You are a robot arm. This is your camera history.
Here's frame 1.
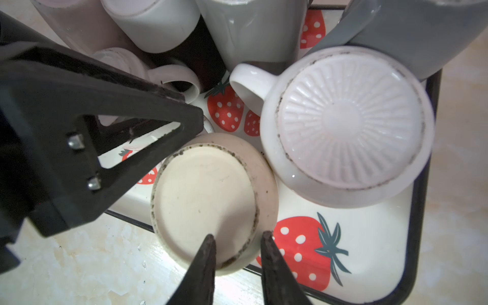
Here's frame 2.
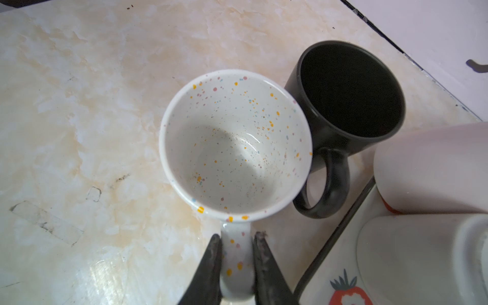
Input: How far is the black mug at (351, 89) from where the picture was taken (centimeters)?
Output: 15.3 cm
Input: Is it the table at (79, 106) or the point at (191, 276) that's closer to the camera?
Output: the point at (191, 276)
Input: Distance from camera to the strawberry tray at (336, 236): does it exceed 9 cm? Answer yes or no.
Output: yes
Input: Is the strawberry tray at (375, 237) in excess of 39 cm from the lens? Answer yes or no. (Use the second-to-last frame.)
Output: no
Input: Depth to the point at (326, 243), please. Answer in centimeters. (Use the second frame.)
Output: 15.7 cm
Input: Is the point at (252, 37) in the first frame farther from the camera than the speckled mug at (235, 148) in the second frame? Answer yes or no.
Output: no
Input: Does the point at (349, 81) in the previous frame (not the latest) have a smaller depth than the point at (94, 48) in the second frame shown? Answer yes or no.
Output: yes
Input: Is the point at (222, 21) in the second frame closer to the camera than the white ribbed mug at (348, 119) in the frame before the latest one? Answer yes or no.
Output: no
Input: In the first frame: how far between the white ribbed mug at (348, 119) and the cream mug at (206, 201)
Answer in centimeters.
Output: 9.2 cm
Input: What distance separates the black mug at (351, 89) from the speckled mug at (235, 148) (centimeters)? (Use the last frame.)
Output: 12.1 cm
